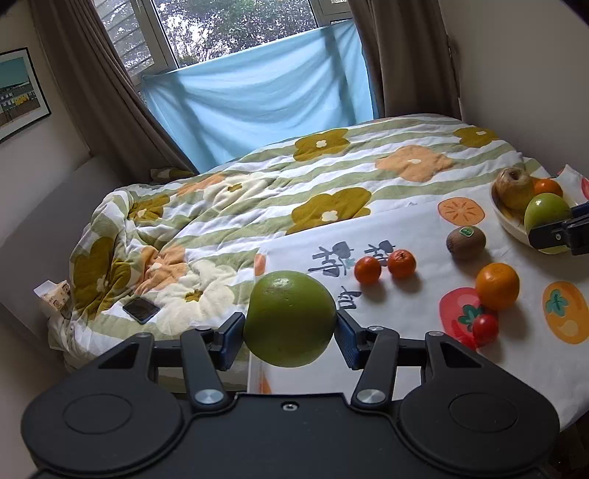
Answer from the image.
[request] If you measured straight from the surface at 462,204 to the surface at 510,282 with a ruler, what would you get in cm? A rough figure will do. Say it as you would aloud.
[reply] twenty-one centimetres
[request] What distance is the surface at 234,213 from the camera at in cm? A rough figure will do. Say it as you would aloud.
[reply] ninety-nine centimetres
[request] Is the surface at 186,276 further away from the camera than the surface at 510,282? Reply YES or NO.
[reply] YES
[request] what is distance of the surface at 172,60 to the camera
In cm, please. A rough figure will do. Say it as you would aloud.
[reply] one hundred nineteen centimetres
[request] Work out how far the surface at 234,213 is from the surface at 173,251. In cm, please. A rough figure will do. Say it as you would aloud.
[reply] twenty-six centimetres
[request] How far apart, point to point, are the surface at 172,60 and the surface at 404,267 in cm? A rough figure will do. Say it as you would aloud.
[reply] one hundred sixty-seven centimetres
